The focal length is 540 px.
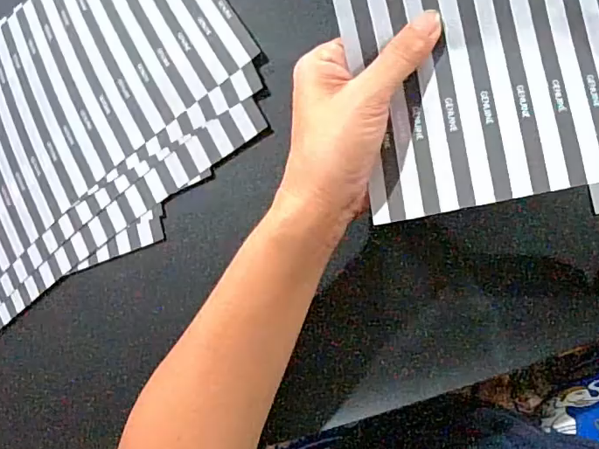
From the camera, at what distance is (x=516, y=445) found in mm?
381

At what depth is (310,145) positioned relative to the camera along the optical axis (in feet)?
0.892

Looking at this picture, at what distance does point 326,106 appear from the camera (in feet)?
0.897

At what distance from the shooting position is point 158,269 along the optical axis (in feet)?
1.220

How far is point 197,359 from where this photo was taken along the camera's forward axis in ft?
0.954

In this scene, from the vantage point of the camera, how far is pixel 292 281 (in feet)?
0.939

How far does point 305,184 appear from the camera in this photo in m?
0.272

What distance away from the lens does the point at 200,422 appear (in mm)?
287
